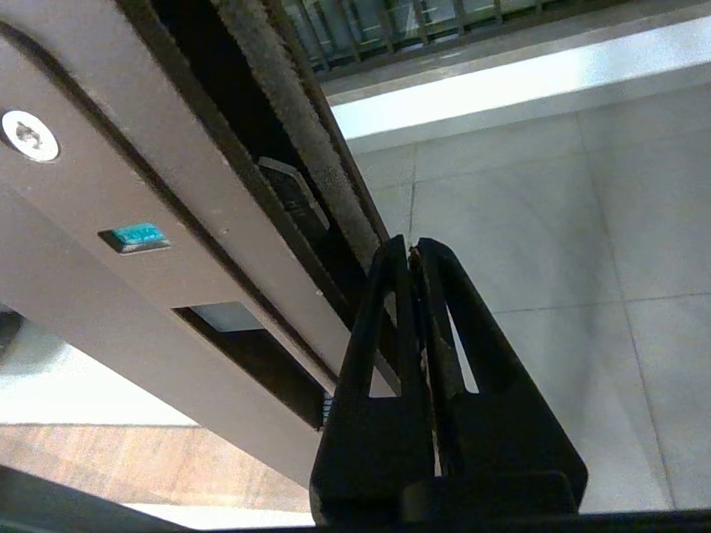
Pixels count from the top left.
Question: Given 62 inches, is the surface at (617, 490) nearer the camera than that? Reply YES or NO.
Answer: YES

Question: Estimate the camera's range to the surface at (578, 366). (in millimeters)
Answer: approximately 1049 millimeters

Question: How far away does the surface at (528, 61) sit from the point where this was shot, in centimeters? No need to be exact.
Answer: approximately 149 centimeters

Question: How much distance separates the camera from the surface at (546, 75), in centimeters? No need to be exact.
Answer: approximately 150 centimeters

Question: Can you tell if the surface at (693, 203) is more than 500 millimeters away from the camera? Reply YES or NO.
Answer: YES

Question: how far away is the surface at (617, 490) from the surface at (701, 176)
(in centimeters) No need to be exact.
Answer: approximately 82 centimeters

